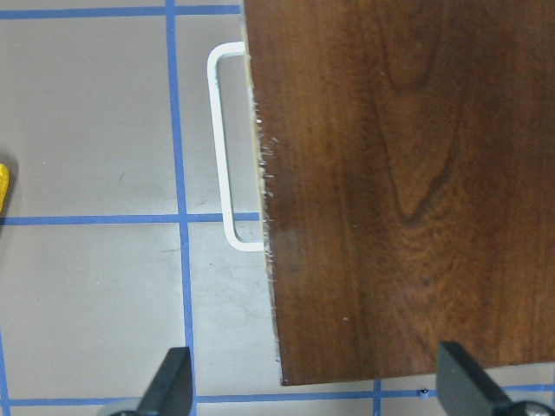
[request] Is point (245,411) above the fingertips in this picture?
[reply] no
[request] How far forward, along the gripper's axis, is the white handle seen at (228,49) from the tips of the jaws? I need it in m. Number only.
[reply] 0.332
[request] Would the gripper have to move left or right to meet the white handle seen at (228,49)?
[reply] left
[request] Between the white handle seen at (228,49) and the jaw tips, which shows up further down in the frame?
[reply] the jaw tips
